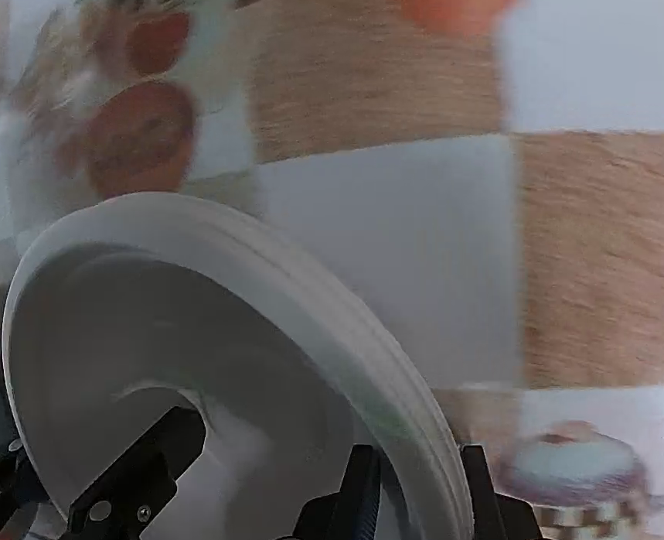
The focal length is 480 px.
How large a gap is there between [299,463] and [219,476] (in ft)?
0.117

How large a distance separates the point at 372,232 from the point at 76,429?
0.120 meters

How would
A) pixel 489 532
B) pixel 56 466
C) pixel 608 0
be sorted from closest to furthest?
1. pixel 489 532
2. pixel 608 0
3. pixel 56 466

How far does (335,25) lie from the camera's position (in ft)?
0.448

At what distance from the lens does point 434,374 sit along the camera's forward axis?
0.143m

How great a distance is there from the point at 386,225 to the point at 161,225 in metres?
0.074

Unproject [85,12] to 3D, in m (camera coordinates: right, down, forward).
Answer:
(-0.118, -0.121, 0.175)

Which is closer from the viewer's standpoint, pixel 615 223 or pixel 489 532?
pixel 489 532

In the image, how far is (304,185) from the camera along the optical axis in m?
0.149

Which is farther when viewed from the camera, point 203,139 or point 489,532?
point 203,139

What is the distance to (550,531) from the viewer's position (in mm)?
136

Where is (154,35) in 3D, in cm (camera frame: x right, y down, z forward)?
(-7.3, -9.3, 16.3)

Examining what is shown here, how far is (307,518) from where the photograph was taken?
8.7cm

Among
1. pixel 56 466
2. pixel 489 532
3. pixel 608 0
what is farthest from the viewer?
pixel 56 466

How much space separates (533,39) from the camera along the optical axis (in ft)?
0.380

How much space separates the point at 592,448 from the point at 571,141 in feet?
0.314

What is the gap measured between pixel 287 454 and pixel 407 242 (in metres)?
0.076

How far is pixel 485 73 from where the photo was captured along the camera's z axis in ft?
0.403

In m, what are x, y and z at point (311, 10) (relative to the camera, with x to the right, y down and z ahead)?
(-0.010, -0.084, 0.139)

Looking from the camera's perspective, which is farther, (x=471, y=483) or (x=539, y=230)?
(x=539, y=230)

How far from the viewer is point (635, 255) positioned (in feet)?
0.376

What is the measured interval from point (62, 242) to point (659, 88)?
6.26 inches

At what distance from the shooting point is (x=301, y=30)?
0.462 ft
